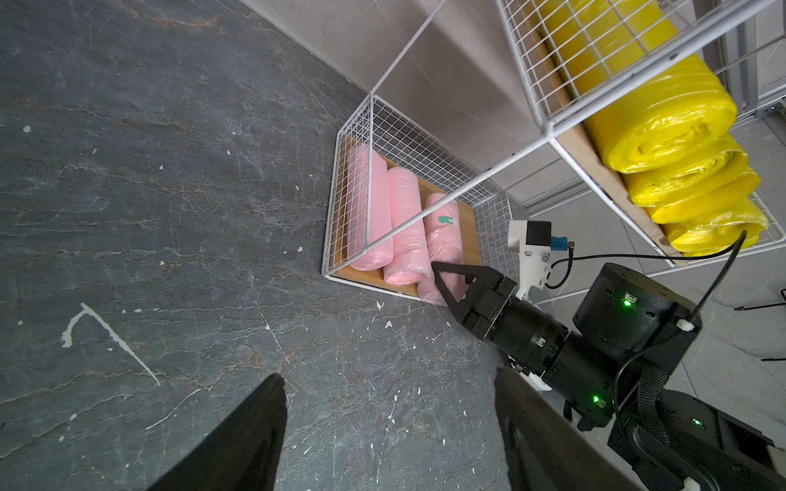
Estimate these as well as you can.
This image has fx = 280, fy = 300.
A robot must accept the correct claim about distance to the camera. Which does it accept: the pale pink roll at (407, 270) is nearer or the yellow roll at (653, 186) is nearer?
The yellow roll is nearer

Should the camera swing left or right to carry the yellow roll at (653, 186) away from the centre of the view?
Left

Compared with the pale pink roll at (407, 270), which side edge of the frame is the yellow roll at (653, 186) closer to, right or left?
Right

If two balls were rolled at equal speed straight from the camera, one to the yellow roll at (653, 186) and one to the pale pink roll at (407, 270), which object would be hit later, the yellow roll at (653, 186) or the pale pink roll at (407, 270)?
The pale pink roll

